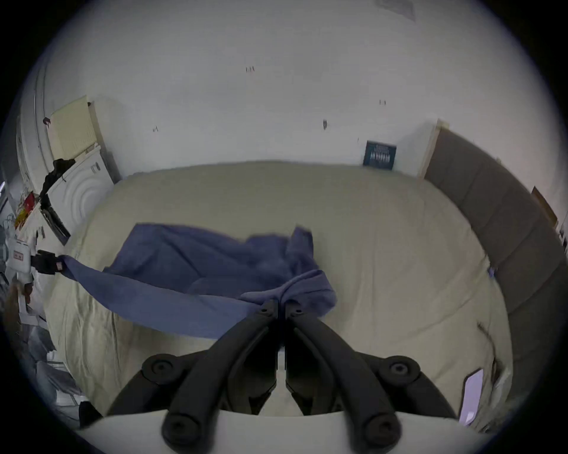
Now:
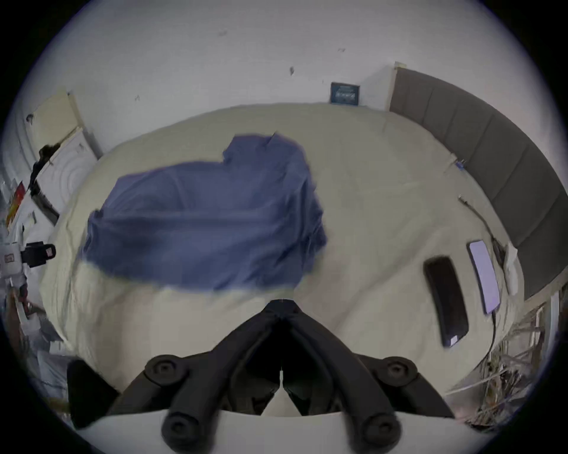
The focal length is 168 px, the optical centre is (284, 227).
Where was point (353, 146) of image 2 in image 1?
[387, 271]
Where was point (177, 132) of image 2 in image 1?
[191, 188]
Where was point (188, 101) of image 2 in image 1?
[208, 145]
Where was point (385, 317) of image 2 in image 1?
out of view
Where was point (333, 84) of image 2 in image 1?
[368, 143]
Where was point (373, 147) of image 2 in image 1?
[408, 268]
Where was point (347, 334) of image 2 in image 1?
out of view
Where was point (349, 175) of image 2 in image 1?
[372, 329]
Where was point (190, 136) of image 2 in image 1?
[202, 207]
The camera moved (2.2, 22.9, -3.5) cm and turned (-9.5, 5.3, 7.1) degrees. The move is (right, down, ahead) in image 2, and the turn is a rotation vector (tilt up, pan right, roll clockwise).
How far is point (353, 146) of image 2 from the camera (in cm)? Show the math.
In image 1: (387, 271)
Lens distortion: too large to triangulate
Estimated depth ≈ 38.7 cm
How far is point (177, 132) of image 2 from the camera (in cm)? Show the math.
In image 1: (191, 188)
Lens distortion: too large to triangulate
Estimated depth ≈ 59.2 cm
